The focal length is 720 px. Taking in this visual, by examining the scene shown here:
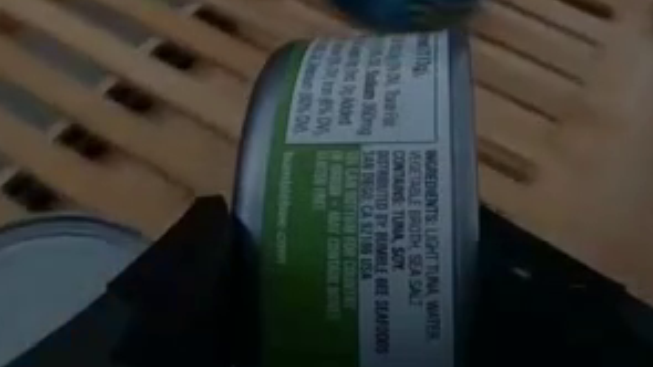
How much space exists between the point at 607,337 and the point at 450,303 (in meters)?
0.023

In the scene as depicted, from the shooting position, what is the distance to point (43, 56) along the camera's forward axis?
19.04 inches

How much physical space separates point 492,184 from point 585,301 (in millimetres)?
403

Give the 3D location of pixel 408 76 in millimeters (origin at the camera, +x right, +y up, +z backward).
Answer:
(12, 15, -102)

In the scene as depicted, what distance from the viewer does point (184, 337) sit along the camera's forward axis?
0.067 meters

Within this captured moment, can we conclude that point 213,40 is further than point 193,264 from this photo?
Yes

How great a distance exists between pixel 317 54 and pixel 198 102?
1.250ft

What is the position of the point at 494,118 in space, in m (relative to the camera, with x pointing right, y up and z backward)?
(0.117, 0.046, -0.505)

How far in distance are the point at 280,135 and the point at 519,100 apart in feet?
1.469

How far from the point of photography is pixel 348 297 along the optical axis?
0.091m

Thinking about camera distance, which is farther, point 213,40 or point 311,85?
point 213,40

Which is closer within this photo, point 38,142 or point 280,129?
point 280,129

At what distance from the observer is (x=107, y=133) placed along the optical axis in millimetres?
454

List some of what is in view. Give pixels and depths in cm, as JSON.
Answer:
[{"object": "green-labelled tin", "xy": [353, 261], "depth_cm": 9.1}, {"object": "labelled wall", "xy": [353, 153], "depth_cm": 9.5}]

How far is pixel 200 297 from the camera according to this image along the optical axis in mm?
75

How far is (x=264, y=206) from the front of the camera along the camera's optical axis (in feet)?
0.312

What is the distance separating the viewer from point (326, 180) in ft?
0.309

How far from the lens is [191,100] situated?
479mm
